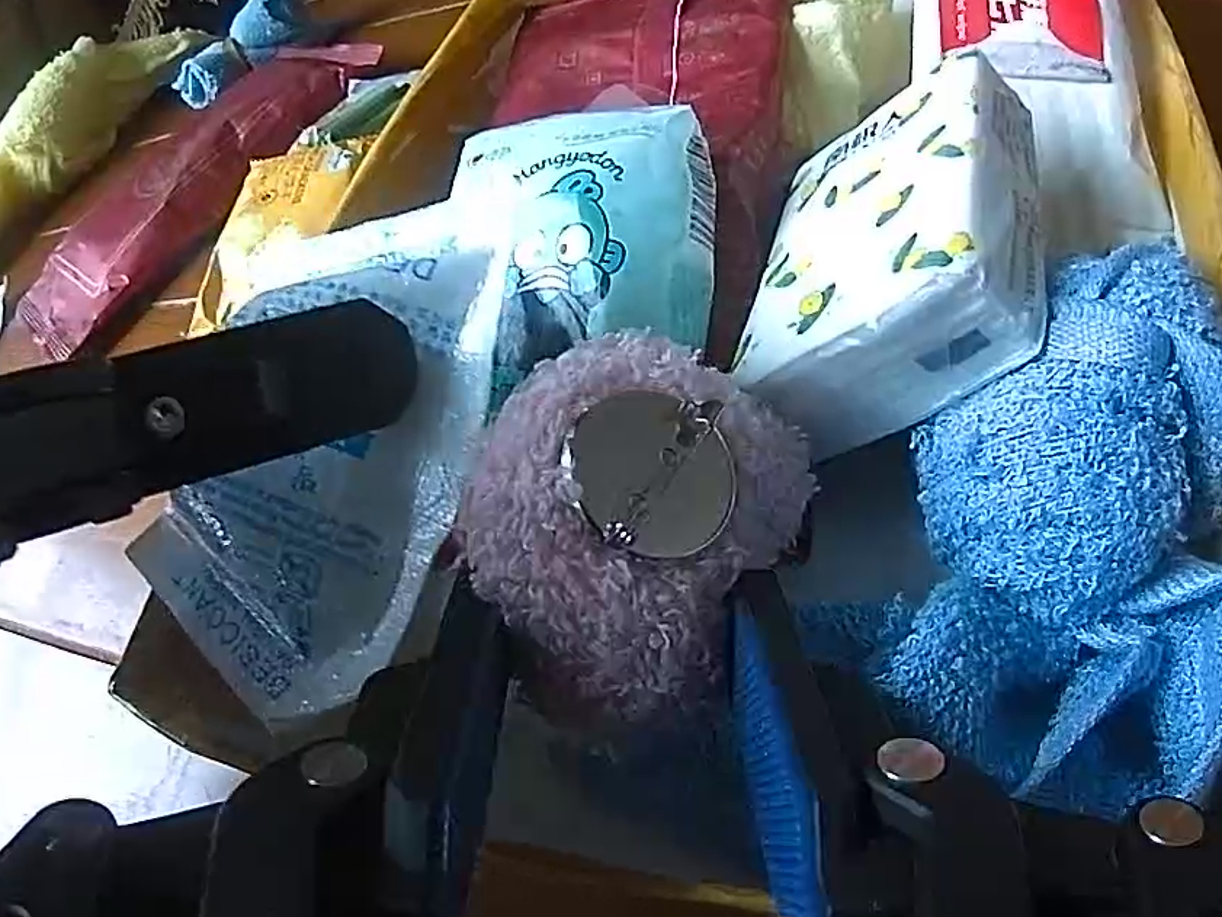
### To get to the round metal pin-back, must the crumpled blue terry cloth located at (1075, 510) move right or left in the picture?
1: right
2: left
2: left

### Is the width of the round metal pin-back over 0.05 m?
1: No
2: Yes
1: No

